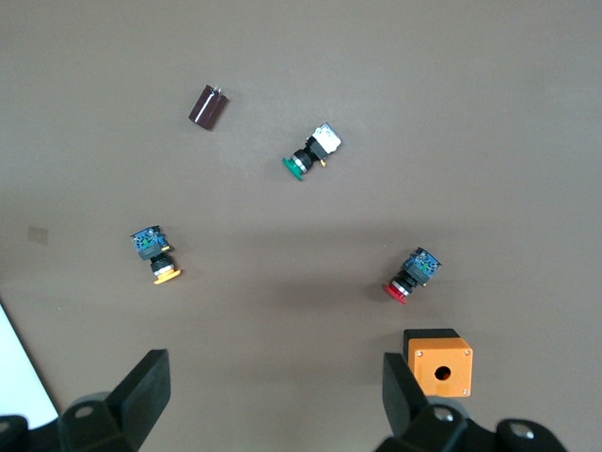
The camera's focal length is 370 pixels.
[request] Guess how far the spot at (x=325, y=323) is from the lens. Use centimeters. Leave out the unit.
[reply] 54
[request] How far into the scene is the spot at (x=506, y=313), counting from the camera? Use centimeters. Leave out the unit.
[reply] 54
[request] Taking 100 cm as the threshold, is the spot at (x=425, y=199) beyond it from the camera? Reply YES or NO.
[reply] NO
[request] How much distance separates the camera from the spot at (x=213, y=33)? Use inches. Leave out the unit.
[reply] 19
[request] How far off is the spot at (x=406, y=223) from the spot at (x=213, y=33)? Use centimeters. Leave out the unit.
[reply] 37
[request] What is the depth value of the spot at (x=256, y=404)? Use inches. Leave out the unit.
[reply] 22
